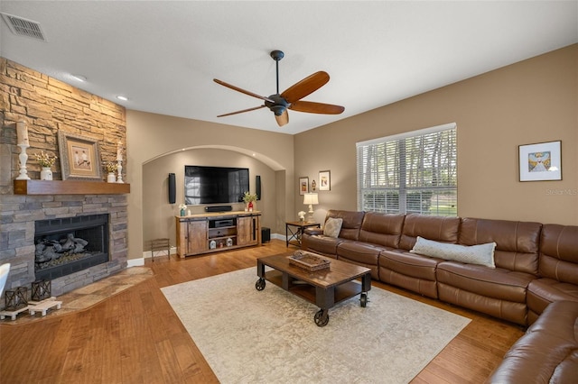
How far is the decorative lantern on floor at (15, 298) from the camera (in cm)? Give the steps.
Endpoints: (15, 287), (15, 310)
Physical size ≈ 25.8 cm
Size in pixels = 310 − 287 = 23 px
Focal length ≈ 250 px
Depth = focal length × physical size ÷ size in pixels = 250 × 25.8 ÷ 23 = 280.4 cm
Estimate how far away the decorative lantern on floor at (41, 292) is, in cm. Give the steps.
Endpoints: (40, 280), (40, 301)
Physical size ≈ 25.1 cm
Size in pixels = 301 − 280 = 21 px
Depth = focal length × physical size ÷ size in pixels = 250 × 25.1 ÷ 21 = 298.8 cm
